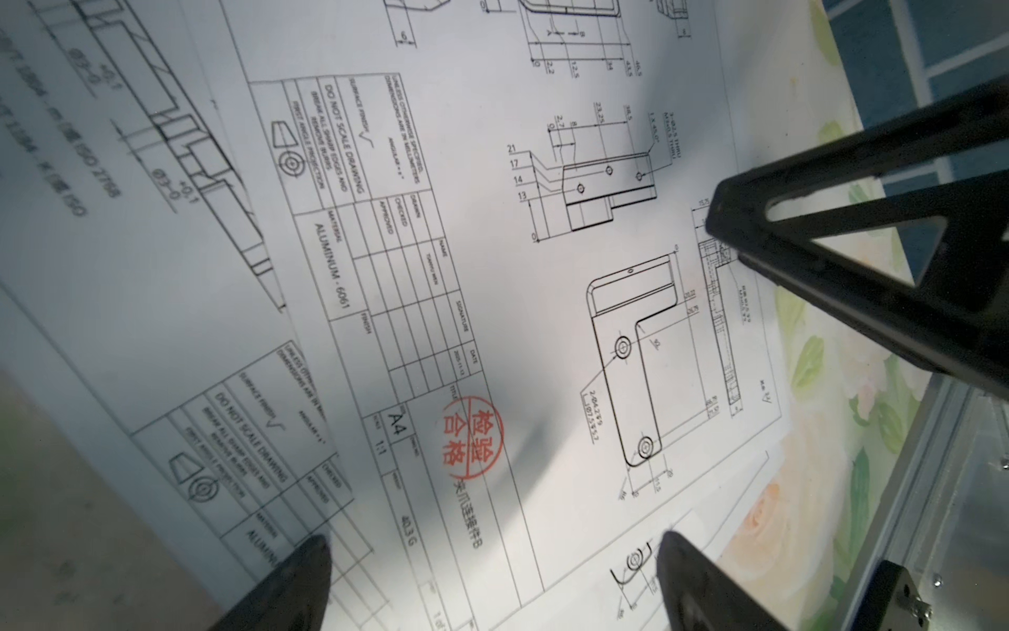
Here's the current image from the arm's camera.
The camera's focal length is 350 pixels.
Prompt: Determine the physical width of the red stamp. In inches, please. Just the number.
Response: 0.8

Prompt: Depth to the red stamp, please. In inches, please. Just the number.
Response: 4.4

